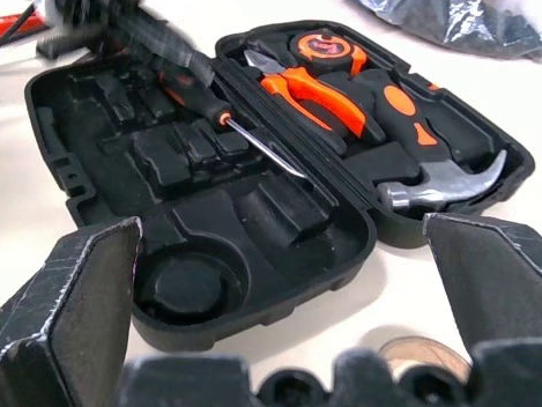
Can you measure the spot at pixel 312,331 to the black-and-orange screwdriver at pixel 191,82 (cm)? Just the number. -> 19.8
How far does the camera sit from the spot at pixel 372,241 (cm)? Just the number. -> 24.4
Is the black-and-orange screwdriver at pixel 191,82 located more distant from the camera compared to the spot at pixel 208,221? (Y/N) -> Y
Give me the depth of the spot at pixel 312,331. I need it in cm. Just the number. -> 23.0
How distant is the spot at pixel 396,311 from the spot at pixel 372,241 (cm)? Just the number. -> 4.1
